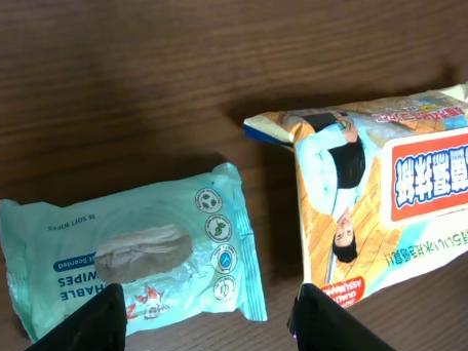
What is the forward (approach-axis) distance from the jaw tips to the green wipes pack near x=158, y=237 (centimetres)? 5.6 centimetres
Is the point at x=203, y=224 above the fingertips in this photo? yes
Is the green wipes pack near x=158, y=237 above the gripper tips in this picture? yes
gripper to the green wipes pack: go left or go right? left
